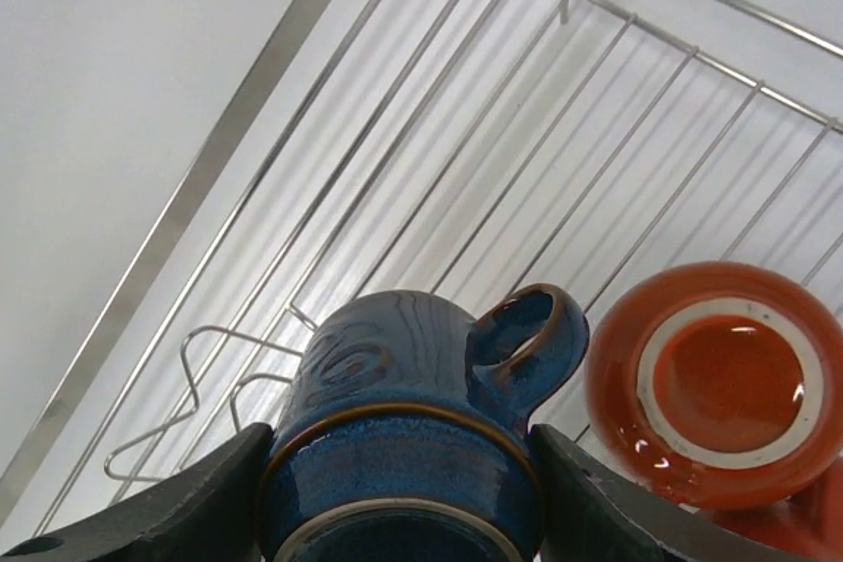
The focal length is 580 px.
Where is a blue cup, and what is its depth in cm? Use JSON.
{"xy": [396, 470], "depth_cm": 10.2}
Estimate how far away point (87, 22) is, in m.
0.371
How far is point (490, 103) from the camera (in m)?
0.279
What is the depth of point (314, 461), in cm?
10.7
